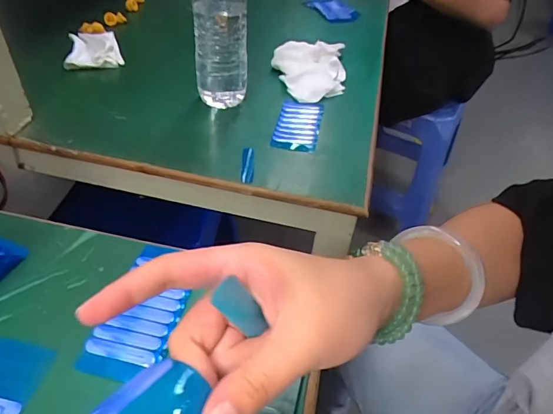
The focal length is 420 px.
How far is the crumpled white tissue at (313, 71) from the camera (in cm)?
63.0
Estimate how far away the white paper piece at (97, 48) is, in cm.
63.4
